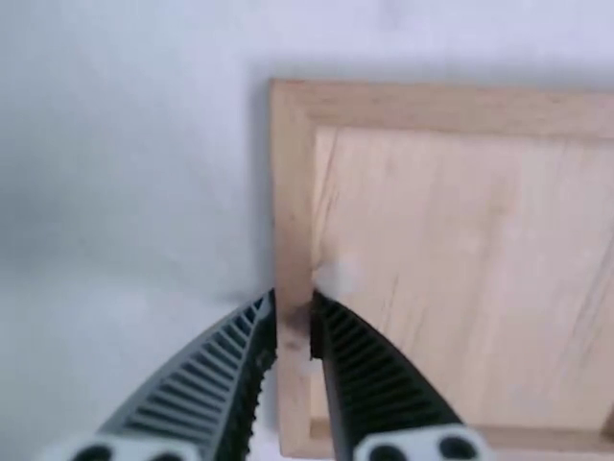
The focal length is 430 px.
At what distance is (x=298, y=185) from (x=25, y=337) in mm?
90

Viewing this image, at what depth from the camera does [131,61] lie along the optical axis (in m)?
0.09

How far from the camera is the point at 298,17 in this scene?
0.08 meters

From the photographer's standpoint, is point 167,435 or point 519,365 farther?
point 519,365

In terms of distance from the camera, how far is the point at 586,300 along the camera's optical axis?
11.9 centimetres

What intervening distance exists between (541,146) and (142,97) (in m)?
0.09

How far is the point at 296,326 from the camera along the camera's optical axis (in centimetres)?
11.5

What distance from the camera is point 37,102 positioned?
90mm

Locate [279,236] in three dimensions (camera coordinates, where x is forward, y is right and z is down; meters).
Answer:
(0.102, -0.006, 0.001)

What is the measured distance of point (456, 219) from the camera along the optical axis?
0.11 meters

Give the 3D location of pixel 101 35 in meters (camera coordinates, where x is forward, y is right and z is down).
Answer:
(0.084, -0.040, -0.038)

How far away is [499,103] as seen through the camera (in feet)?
0.29

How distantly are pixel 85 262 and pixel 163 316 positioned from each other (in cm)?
2.4

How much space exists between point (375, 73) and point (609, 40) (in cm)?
4.8

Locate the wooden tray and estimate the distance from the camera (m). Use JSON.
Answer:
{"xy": [432, 100], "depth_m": 0.090}

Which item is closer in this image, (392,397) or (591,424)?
(392,397)

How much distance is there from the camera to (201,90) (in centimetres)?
9.0

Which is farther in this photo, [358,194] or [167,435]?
[358,194]
